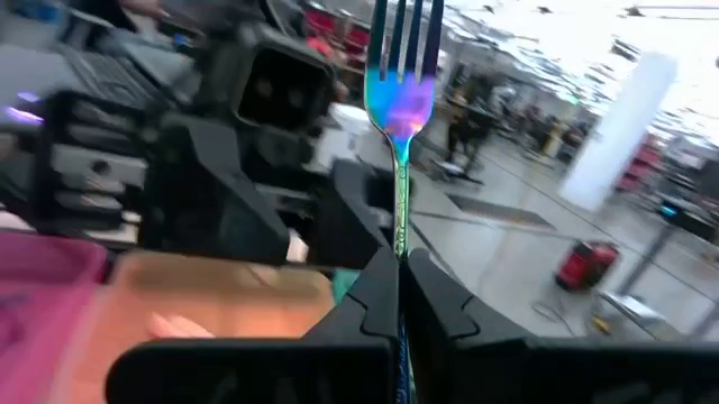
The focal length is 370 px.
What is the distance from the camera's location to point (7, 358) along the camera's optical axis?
13.54 inches

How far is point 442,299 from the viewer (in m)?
0.07

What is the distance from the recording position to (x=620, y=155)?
442.6 centimetres

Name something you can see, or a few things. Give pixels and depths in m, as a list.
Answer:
- iridescent fork [402,83]: 0.118 m

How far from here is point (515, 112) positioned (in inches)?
201.95

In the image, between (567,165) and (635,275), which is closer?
(635,275)

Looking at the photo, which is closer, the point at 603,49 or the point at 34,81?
the point at 34,81

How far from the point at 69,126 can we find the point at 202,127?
0.05m

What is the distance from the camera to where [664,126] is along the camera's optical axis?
4164 millimetres

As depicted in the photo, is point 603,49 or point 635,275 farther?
point 603,49

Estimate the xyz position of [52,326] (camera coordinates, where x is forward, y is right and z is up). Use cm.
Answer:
(32.3, -28.0, -11.0)

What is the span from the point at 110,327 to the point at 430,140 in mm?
4893

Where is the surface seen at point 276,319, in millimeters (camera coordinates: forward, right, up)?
(506, -121, -161)

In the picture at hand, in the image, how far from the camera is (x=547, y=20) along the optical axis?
465.2 cm

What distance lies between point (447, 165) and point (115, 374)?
473.4 cm

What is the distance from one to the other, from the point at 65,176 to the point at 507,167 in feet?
19.10

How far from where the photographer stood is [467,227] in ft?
11.47

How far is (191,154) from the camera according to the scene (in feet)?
0.47
